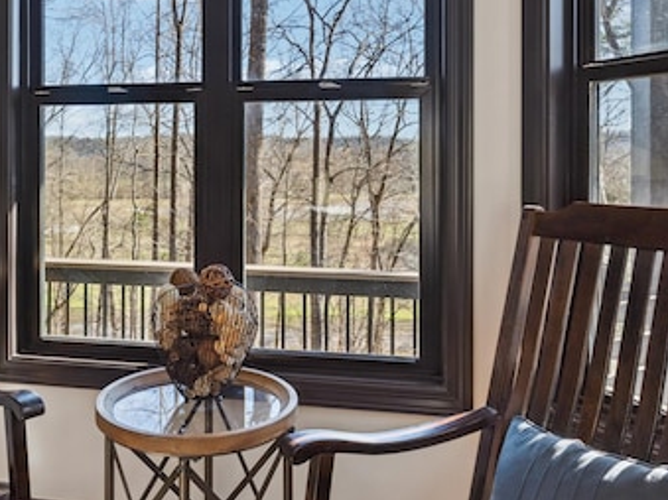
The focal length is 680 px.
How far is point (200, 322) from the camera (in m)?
1.76
